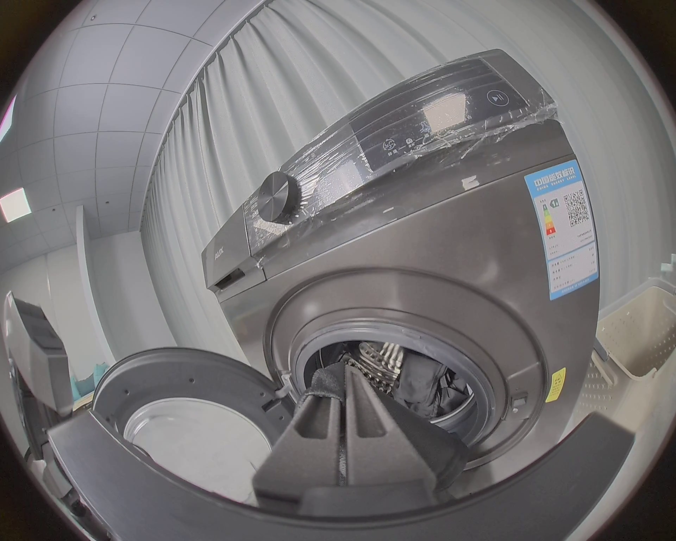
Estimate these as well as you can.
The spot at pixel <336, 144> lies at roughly 16.1 cm from the camera.
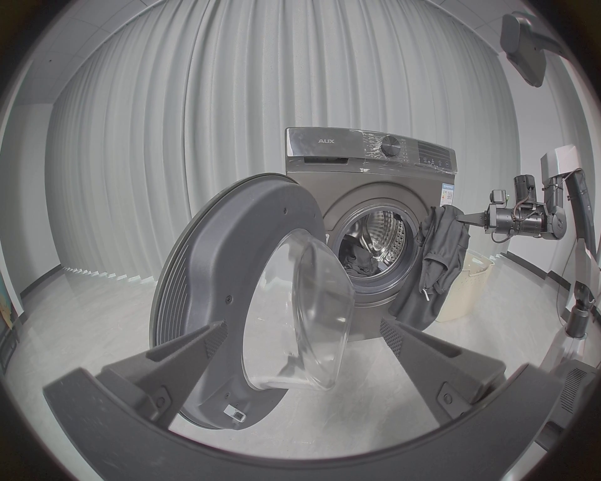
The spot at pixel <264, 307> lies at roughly 17.2 cm from the camera.
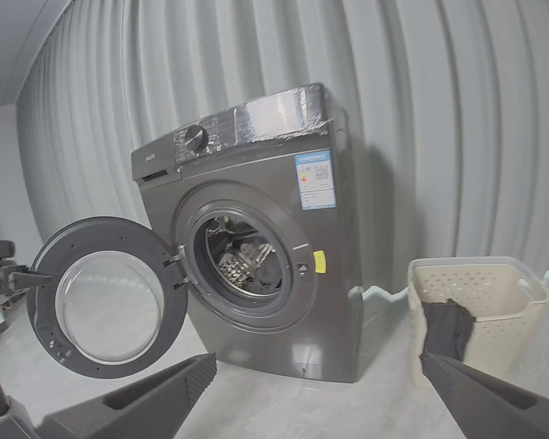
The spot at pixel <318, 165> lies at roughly 42.0 cm from the camera.
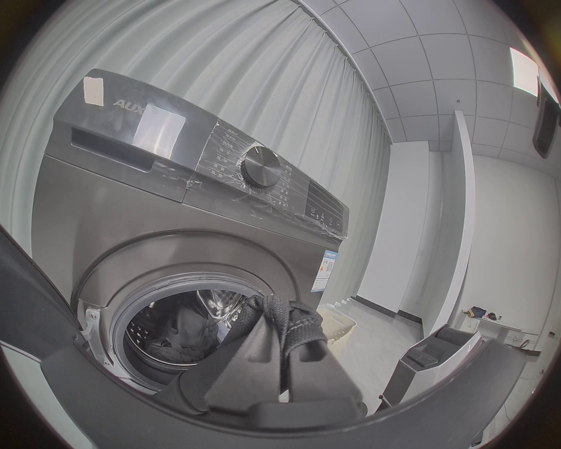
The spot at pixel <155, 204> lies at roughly 14.3 cm from the camera.
